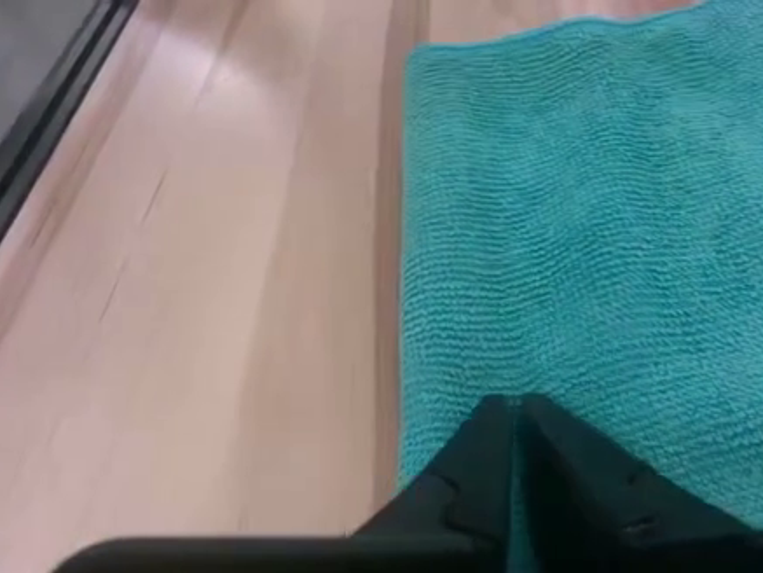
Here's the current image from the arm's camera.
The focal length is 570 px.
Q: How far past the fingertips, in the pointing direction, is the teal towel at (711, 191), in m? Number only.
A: 0.036
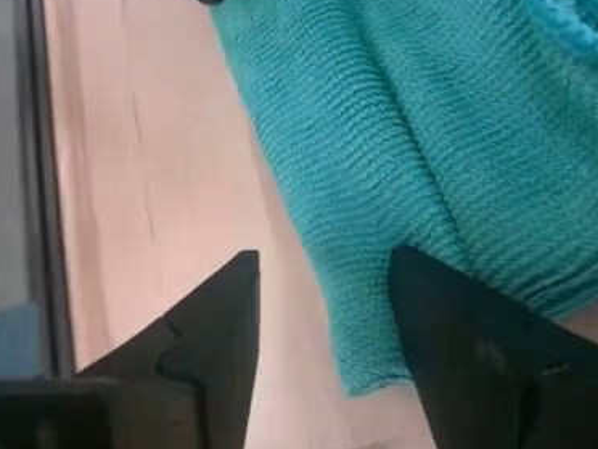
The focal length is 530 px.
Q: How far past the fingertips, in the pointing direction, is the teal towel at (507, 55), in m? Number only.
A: 0.010
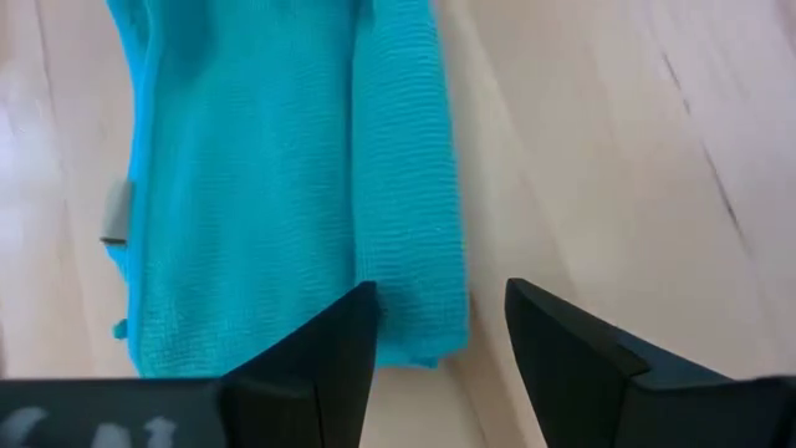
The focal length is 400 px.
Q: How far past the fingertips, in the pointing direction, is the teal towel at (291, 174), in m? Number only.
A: 0.029
